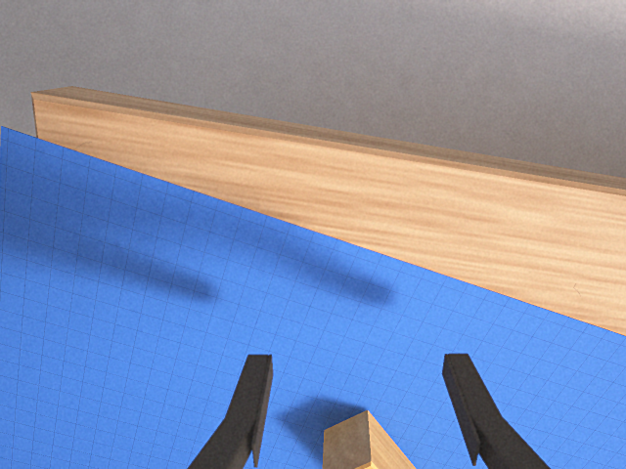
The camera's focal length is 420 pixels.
(1) Estimate the distance from the camera to point column 201, row 41. Tell me briefly.
Solution: 72 cm or so.
(2) Quick sanity check: point column 484, row 368 more than 32 cm out from the camera?
Solution: No
(3) Find out if point column 220, row 318 is farther than 40 cm from the camera
Solution: No
(4) I'd like the distance from the camera to point column 546, row 459. Answer in a sentence.
Solution: Its depth is about 21 cm.
(5) Tell me the distance from the viewpoint to point column 2, row 105. Tell me briefly.
Solution: Maybe 79 cm.
